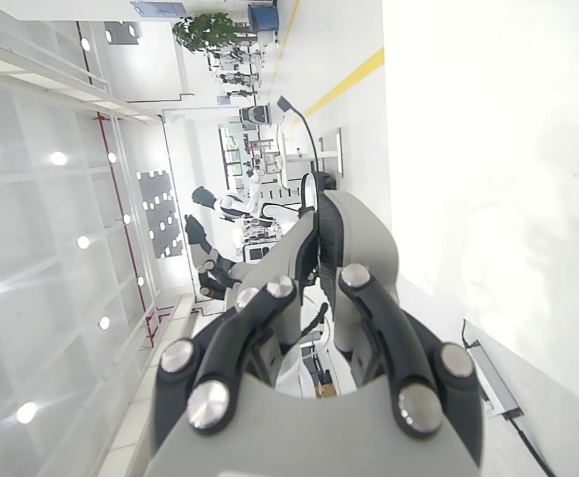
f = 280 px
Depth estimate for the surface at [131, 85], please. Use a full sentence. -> The camera is separated from the surface at [131, 85] by 641.1 cm.
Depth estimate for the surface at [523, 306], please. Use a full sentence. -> The camera is separated from the surface at [523, 306] by 26.6 cm.
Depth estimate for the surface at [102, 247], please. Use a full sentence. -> The camera is separated from the surface at [102, 247] by 583.2 cm.
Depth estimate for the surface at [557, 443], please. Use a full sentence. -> The camera is separated from the surface at [557, 443] by 94.3 cm.
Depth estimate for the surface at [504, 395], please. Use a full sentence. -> The camera is separated from the surface at [504, 395] by 110.4 cm.
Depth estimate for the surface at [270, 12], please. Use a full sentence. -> The camera is separated from the surface at [270, 12] by 446.8 cm.
